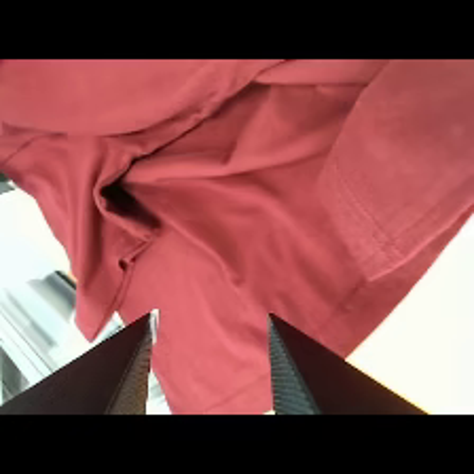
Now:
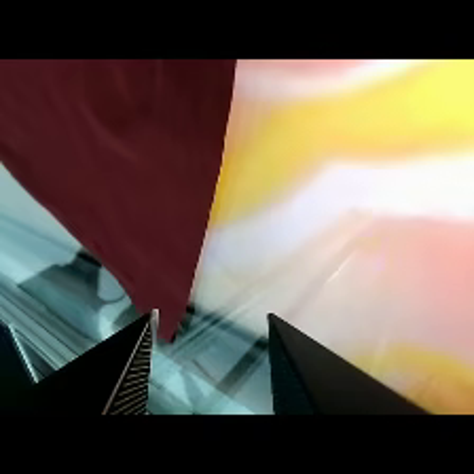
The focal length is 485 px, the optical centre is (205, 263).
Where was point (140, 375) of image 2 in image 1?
on the gripper
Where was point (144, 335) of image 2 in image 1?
on the gripper
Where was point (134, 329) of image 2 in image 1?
on the gripper
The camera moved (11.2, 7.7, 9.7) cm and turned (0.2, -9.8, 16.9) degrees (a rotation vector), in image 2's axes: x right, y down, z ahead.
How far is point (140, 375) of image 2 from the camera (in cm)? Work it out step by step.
Match in image 1: it moves with the camera, so can't triangulate
Estimated depth ≈ 17.5 cm
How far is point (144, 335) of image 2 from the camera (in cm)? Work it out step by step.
Match in image 1: it moves with the camera, so can't triangulate
Estimated depth ≈ 17.5 cm
